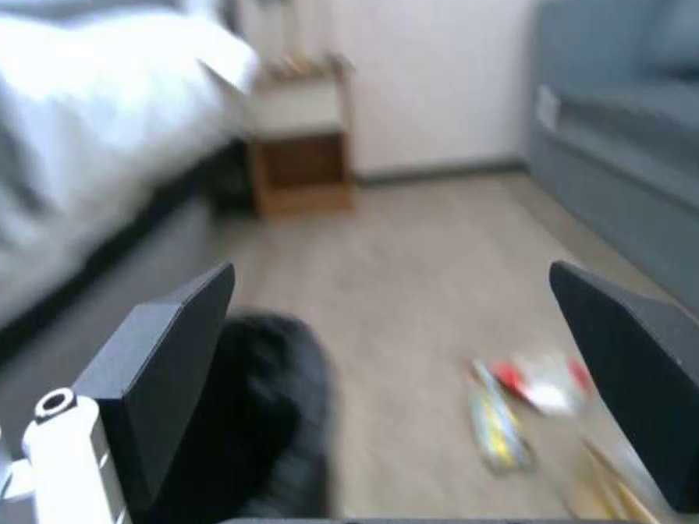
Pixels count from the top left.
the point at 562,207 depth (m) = 1.4
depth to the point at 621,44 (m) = 1.5
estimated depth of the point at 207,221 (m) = 1.3
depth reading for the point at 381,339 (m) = 0.9
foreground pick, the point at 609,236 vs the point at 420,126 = point at 609,236
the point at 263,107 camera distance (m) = 1.5
